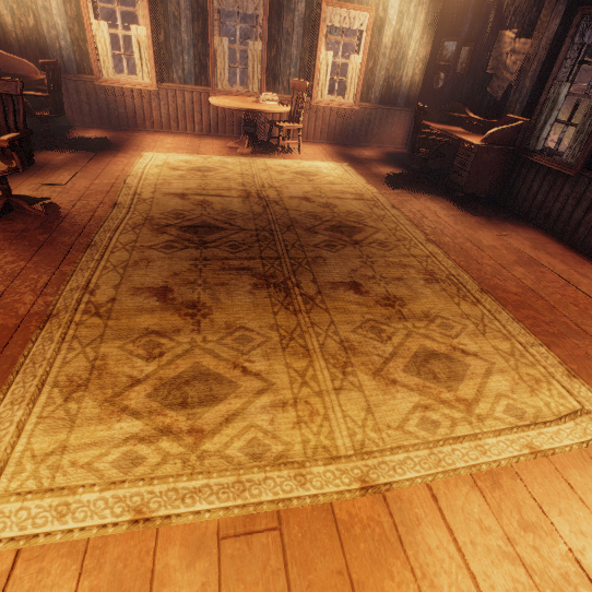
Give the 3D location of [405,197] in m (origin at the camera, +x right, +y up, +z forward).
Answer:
(1.66, 1.51, 5.19)

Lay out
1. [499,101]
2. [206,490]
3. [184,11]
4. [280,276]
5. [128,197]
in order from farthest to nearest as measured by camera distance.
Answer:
[184,11] > [499,101] > [128,197] > [280,276] > [206,490]

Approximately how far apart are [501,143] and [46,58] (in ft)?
24.9

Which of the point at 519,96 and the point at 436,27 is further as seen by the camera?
the point at 436,27

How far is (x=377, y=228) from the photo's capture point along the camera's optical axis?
13.0ft

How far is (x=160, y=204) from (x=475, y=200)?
4.64 metres

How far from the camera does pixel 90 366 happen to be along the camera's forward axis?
6.72ft

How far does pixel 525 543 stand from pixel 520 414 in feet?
2.35

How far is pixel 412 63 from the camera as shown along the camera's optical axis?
23.1ft

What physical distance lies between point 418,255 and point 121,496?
312cm

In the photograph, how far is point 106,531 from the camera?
1.43 meters

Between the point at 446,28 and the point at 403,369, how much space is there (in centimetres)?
735

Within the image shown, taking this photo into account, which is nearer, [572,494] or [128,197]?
[572,494]

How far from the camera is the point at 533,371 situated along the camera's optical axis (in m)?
2.36

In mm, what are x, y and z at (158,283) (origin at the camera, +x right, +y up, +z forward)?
(-1060, 104, 2734)

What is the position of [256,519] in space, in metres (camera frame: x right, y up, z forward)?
(-0.17, -0.95, 1.53)

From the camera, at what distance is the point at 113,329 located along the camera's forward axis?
2.30 m

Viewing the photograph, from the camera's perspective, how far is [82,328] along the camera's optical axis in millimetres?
2275

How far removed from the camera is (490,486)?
68.5 inches

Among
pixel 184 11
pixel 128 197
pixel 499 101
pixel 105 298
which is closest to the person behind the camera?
pixel 105 298

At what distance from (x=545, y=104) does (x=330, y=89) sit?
20.9 meters

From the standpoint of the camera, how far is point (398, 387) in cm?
214

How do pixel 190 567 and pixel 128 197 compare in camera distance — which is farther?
pixel 128 197
